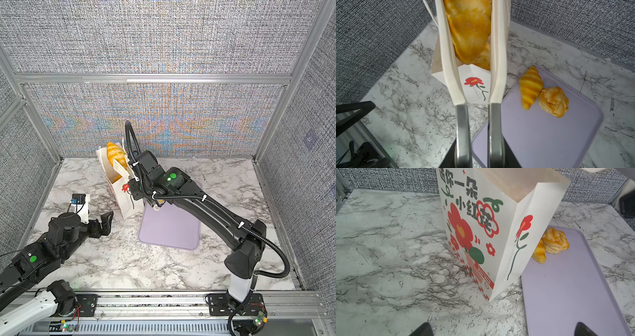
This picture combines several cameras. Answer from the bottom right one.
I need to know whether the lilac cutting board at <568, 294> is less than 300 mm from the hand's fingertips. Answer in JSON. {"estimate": false}
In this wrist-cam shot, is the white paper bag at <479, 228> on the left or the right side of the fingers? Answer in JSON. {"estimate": "left"}
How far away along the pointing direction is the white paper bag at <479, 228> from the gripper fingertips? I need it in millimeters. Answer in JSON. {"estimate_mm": 156}
